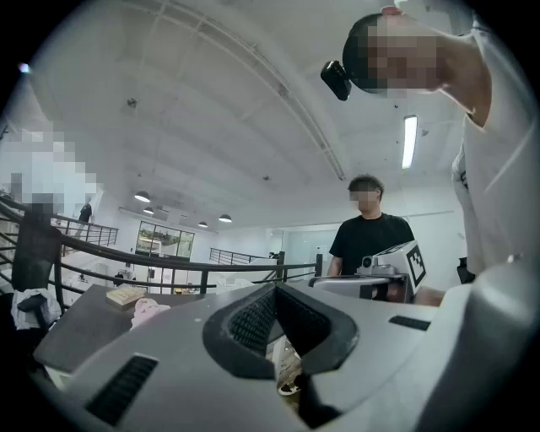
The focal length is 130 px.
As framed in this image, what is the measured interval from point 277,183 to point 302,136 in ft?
7.006

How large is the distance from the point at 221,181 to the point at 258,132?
265.8cm

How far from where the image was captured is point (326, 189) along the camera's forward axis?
3.580 m

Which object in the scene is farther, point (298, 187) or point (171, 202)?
point (171, 202)

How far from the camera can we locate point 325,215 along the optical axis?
136.52 inches

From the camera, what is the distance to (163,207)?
16.922 feet

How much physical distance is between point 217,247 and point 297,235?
455.5cm

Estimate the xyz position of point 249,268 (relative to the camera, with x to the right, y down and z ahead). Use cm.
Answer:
(-28.5, 67.6, 156.9)

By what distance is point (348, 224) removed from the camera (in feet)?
2.919

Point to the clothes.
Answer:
(148,311)

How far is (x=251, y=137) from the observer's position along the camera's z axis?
2.659 meters

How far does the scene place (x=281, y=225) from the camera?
4.366 m

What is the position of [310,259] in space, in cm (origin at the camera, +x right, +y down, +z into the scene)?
(158.2, 175.6, 494.8)

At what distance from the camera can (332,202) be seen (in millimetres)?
3384

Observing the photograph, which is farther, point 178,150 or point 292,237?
point 292,237

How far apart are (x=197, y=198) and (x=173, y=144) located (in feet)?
10.364

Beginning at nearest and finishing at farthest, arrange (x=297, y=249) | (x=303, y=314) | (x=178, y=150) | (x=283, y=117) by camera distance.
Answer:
(x=303, y=314)
(x=283, y=117)
(x=178, y=150)
(x=297, y=249)

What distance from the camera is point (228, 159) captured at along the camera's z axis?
3393 mm
